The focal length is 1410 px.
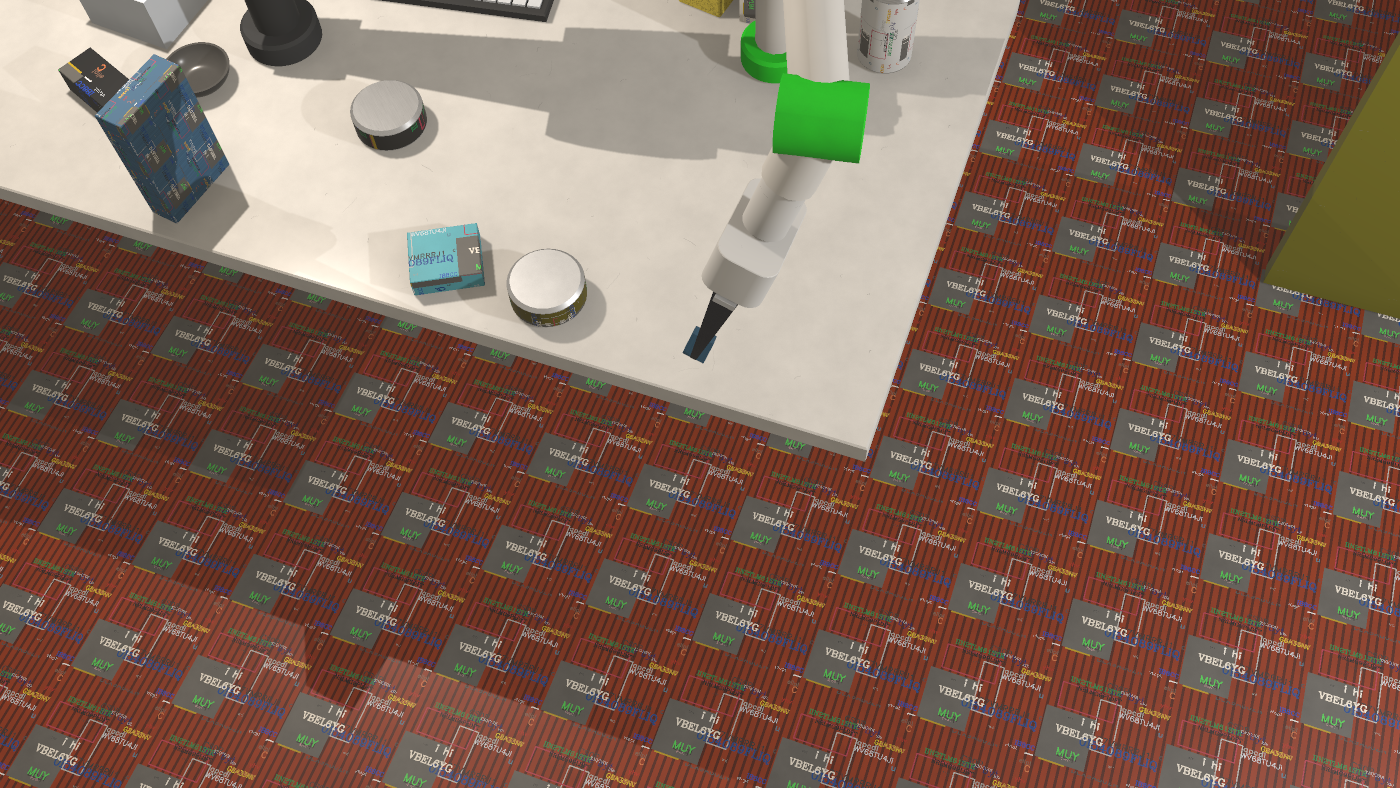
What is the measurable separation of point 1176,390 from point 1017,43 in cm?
73.7

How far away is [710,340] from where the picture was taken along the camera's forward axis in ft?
4.280

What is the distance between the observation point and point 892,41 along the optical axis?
1642 millimetres

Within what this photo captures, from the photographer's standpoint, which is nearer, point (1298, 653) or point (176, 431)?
point (1298, 653)

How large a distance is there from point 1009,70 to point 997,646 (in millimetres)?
1071

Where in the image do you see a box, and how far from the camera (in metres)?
(445,259), 1.546 metres

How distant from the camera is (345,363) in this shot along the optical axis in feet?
7.315

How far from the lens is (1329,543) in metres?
2.035

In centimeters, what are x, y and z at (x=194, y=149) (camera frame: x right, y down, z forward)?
(-57.0, -27.5, 158.4)

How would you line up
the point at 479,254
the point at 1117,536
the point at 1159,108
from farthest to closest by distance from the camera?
the point at 1159,108, the point at 1117,536, the point at 479,254

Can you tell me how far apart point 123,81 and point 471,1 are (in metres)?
0.425

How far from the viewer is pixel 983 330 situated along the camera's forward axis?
7.310ft

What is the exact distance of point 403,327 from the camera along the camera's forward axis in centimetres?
226.0

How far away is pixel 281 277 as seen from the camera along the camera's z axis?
5.203 feet

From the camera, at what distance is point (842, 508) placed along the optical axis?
2083 millimetres

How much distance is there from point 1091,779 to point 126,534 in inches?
56.16

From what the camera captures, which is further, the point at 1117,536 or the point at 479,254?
the point at 1117,536

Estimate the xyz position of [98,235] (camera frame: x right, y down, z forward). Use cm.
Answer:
(-101.2, -26.7, 236.7)
